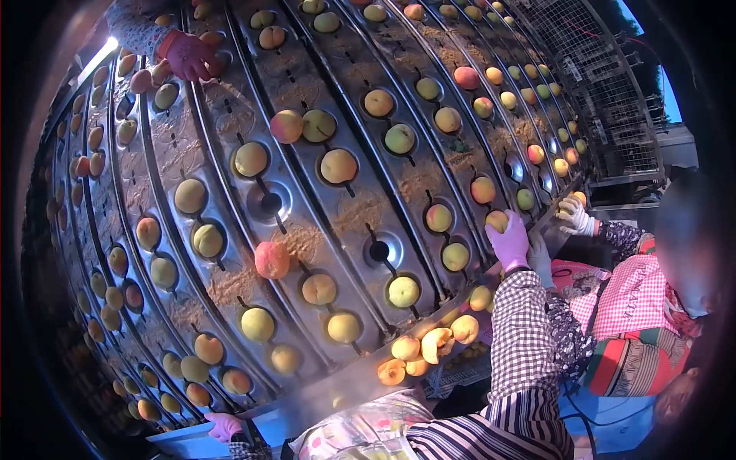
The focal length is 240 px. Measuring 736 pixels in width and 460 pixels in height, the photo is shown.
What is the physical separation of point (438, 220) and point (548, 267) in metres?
0.32

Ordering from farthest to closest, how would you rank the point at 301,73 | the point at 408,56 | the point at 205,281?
the point at 408,56 > the point at 301,73 > the point at 205,281

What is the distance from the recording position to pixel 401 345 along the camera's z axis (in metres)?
0.42

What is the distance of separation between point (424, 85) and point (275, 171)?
1.243 feet

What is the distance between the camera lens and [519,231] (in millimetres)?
447

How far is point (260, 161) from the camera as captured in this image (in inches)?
15.27

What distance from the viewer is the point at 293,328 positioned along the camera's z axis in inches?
15.98

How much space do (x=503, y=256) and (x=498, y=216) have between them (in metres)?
0.11

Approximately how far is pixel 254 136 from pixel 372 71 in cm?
29.1

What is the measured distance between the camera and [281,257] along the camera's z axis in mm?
352

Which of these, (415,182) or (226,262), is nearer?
(226,262)

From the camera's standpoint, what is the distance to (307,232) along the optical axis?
0.41 meters

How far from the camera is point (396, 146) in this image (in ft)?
1.46

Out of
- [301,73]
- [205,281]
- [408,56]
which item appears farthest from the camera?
[408,56]

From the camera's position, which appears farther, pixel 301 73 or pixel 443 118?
pixel 443 118

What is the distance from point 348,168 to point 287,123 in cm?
13.8

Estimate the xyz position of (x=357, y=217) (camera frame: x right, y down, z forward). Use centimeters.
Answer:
(-2.9, -1.7, 43.7)

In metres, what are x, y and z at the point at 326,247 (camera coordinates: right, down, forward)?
(-0.085, 0.038, 0.421)

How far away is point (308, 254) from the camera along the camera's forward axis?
1.357 ft

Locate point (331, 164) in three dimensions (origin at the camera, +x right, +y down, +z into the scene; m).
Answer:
(-0.075, -0.112, 0.405)

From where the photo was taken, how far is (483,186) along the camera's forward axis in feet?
1.61

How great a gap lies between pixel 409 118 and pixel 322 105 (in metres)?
0.18

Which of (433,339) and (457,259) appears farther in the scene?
(457,259)
